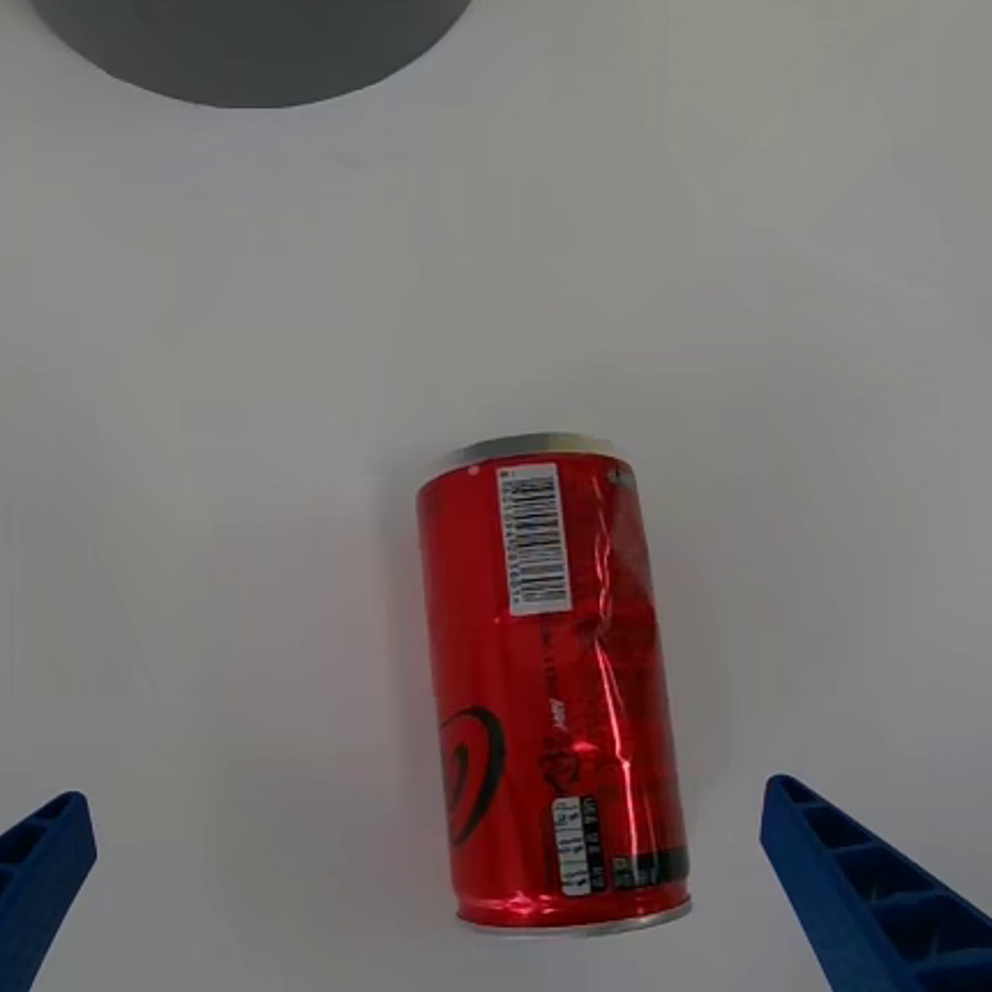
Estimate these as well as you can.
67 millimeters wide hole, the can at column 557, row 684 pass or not yes
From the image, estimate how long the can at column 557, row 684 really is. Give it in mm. 103 millimeters
